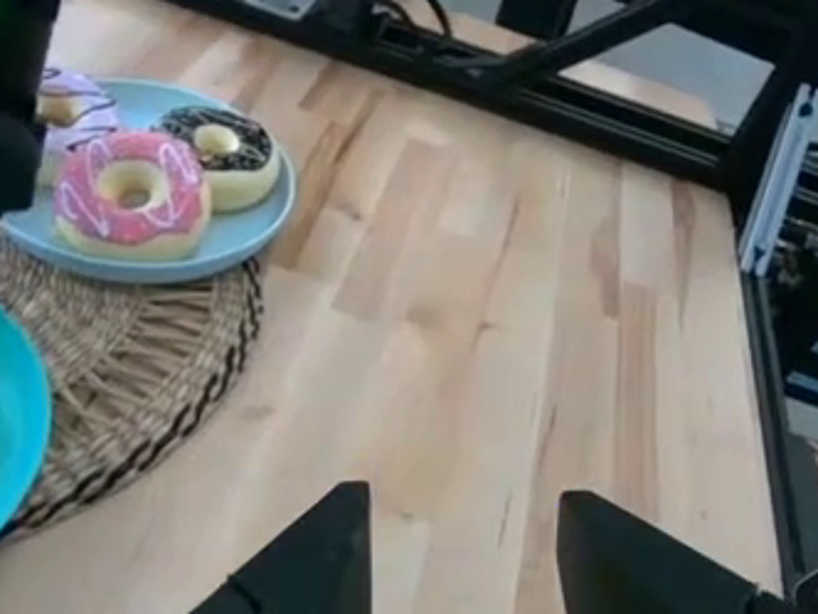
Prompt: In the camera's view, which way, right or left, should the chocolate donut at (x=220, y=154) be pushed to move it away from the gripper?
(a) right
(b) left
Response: b

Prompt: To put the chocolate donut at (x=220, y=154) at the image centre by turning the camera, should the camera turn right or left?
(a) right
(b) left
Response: b

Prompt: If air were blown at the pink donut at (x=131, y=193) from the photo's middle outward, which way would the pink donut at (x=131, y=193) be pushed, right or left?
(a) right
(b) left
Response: b

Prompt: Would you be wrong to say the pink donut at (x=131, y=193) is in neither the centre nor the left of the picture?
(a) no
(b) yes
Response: b

